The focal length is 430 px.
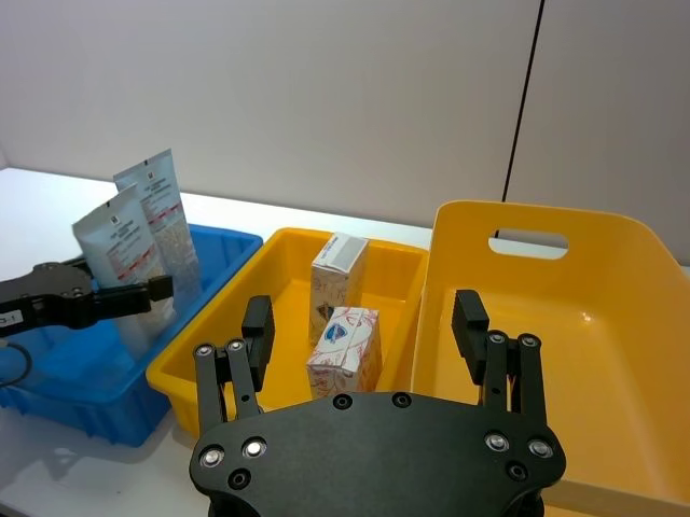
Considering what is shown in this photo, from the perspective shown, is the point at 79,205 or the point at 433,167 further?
the point at 79,205

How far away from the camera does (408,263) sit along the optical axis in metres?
0.455

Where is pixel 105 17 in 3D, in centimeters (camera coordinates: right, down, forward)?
(-33.5, -33.1, 58.0)

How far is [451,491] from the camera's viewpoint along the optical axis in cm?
10.0

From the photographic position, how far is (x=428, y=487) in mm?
101

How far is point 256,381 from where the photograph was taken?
0.153 m

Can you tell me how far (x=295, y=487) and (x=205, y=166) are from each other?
0.646 metres

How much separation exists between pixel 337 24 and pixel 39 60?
0.503m

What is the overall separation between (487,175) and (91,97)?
61.6 cm

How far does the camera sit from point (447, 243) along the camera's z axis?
456mm

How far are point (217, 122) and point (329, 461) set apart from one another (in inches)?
23.63

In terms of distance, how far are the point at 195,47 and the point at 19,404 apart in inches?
18.23

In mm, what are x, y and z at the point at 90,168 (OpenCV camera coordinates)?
(-464, -159, 757)

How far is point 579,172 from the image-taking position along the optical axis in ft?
1.588

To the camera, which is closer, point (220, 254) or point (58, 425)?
point (58, 425)

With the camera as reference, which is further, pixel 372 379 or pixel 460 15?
pixel 460 15

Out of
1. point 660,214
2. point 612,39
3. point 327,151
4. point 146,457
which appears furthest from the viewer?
point 327,151

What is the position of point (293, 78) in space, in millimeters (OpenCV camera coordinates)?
(-68, -230, 542)

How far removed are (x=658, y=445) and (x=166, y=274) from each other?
17.05 inches

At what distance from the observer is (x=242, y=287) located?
419 millimetres

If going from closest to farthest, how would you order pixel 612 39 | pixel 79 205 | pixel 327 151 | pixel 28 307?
pixel 28 307
pixel 612 39
pixel 327 151
pixel 79 205

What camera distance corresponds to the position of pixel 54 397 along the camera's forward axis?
11.79 inches

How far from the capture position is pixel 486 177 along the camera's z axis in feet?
1.737
